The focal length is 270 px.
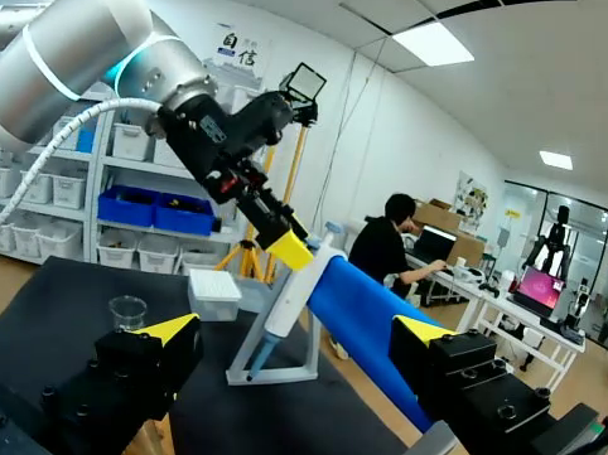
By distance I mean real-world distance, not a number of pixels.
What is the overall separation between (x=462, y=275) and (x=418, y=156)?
7.201ft

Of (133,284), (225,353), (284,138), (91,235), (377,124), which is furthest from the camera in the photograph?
(377,124)

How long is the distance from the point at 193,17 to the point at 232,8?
378 millimetres

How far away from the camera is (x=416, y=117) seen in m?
3.06

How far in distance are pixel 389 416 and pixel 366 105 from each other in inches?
112.79

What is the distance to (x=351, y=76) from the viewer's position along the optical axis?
249.9 cm

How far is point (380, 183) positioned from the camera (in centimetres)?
305.0

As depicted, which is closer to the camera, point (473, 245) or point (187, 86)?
point (187, 86)

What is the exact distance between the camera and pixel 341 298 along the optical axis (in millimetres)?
260

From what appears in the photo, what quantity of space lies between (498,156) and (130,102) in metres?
5.88

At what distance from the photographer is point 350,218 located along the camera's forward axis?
2990 millimetres

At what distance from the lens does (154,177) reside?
201.2 cm

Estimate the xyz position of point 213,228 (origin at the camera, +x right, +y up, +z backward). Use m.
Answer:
(-0.670, -0.009, -1.907)

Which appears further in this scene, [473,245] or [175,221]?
[473,245]

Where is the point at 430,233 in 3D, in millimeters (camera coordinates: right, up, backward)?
(1045, -52, -2023)

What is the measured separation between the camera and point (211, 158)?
22.6 cm

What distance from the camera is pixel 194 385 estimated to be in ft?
1.13

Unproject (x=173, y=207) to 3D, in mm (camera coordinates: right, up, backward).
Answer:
(-967, 150, -1809)

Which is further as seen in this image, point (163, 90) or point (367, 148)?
point (367, 148)

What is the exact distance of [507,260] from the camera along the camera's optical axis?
430.9 cm

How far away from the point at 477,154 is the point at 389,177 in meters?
2.31

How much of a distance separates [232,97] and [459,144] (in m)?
3.56

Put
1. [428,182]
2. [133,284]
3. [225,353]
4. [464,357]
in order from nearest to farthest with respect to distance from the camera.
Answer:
[464,357] → [225,353] → [133,284] → [428,182]
